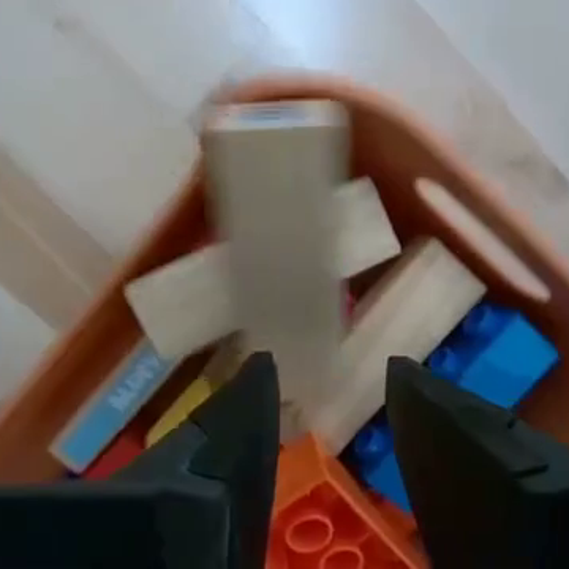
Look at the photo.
**Suppose I rotate this shot 90° clockwise to make it portrait. Will the blurred tan bar at <278, 222> sit lower or higher in the frame than the long blocks at <410, 329>?**
higher

**An arrow in the image starts at the blurred tan bar at <278, 222> and ends at the long blocks at <410, 329>. Ignoring vertical movement, which way does it point, right or left?**
right

